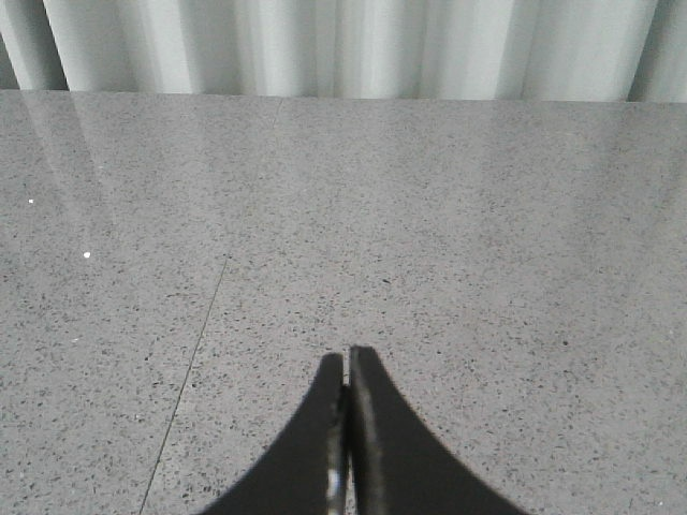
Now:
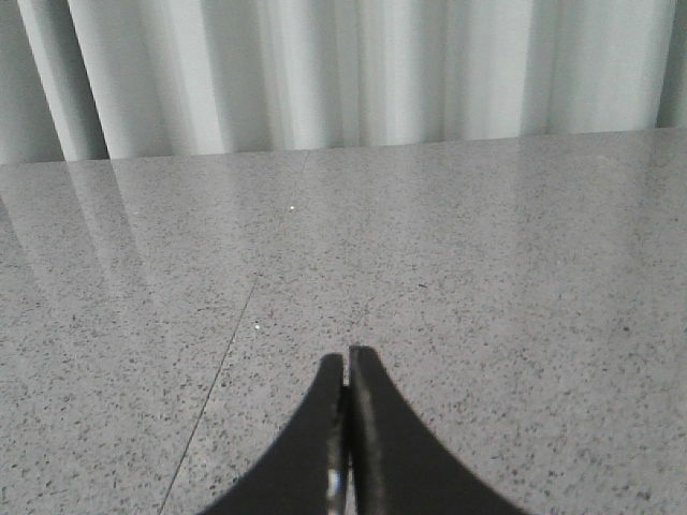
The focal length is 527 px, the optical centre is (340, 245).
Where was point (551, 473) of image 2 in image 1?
hidden
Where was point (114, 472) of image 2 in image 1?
[93, 476]
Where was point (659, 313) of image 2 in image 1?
[596, 327]
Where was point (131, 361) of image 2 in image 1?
[103, 352]
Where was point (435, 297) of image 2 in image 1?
[397, 296]
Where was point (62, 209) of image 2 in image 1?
[21, 156]
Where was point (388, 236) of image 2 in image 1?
[356, 218]
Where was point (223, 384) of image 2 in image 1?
[194, 384]
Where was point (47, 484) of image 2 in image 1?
[31, 486]
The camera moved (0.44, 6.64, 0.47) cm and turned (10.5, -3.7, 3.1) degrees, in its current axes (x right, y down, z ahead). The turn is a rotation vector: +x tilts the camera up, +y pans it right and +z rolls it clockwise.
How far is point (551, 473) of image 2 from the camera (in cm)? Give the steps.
Match in image 1: hidden, so can't triangulate
Estimated depth ≈ 22.9 cm
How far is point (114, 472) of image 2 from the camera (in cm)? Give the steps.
Match in image 1: (93, 476)
Lens distortion: small
Corrected for the turn = (93, 476) rotated by (-10.5, 3.7, -3.1) degrees = (126, 607)
Shift in y = 607 - 472 = 135 px
Pixels from centre = 607 - 245 = 362 px
Depth = (focal length × move down - pixels from centre × move ahead) / shift = (527 × 6.64 - 362 × 0.47) / 135 = (3499.28 - 170.14) / 135 = 3329.14 / 135 = 24.7 cm
